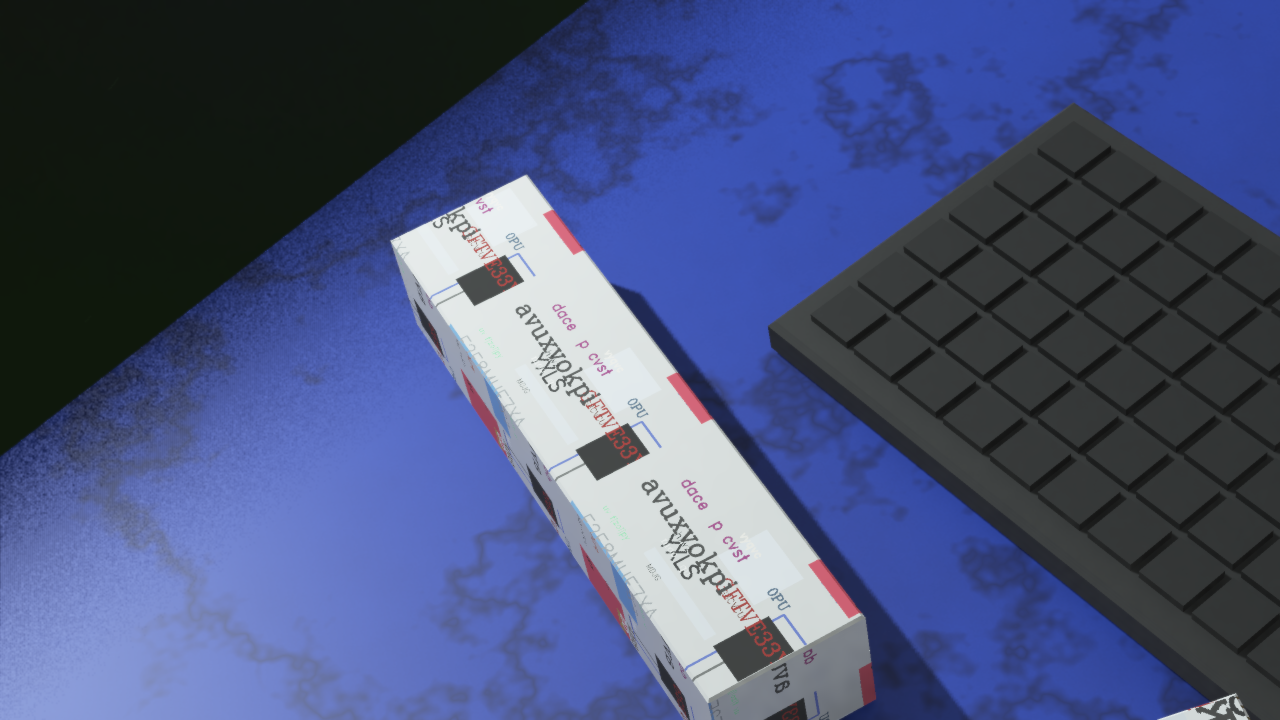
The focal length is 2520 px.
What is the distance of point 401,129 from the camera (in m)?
1.377

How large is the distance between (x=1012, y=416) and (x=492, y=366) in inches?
5.90

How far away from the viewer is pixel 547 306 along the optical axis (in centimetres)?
74.0

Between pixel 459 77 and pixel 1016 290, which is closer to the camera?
pixel 1016 290

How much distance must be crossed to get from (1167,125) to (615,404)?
21.9cm

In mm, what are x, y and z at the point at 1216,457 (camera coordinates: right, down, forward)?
(160, 27, 699)

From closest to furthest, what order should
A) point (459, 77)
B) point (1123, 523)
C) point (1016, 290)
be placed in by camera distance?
point (1123, 523), point (1016, 290), point (459, 77)

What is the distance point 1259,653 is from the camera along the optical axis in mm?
657

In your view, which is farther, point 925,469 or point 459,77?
point 459,77

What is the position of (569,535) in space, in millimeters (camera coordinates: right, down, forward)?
(-20, 50, 719)

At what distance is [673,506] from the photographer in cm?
68.6

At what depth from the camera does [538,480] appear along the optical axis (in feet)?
2.374

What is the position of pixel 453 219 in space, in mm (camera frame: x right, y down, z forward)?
(-57, -43, 769)

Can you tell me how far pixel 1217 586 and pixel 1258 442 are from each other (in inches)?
2.00

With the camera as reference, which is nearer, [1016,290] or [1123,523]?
[1123,523]

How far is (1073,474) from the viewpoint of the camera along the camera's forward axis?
703 millimetres

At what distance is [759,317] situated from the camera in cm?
77.9

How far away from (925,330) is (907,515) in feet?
0.190

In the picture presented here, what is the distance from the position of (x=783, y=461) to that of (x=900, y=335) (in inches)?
2.00

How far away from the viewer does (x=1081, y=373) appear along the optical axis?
28.62 inches

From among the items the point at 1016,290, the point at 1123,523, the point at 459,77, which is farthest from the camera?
the point at 459,77

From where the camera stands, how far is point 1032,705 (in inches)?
26.62

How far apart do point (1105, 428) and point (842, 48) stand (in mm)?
197
